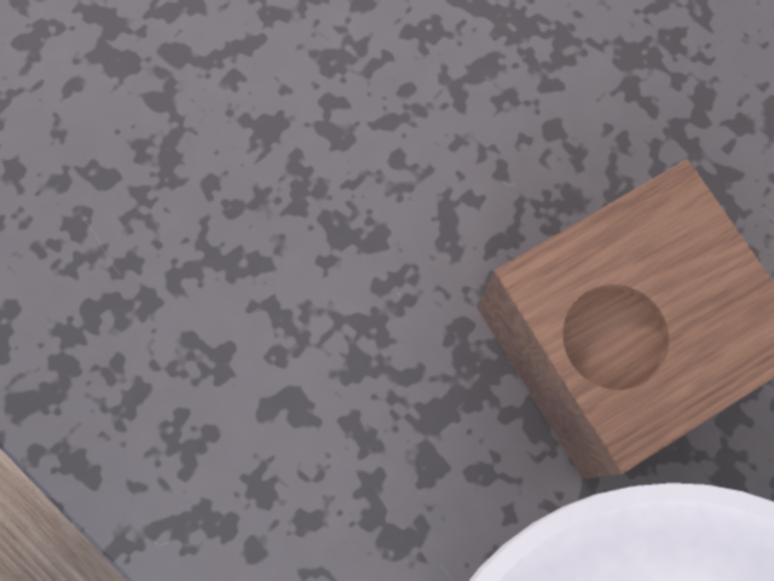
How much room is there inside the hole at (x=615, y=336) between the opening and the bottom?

0.006 m

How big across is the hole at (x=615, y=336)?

0.034 m

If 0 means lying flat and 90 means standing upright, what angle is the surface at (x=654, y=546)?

52°

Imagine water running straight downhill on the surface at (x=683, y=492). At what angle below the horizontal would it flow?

0°

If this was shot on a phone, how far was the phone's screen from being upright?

77°

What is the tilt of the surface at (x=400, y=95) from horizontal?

0°

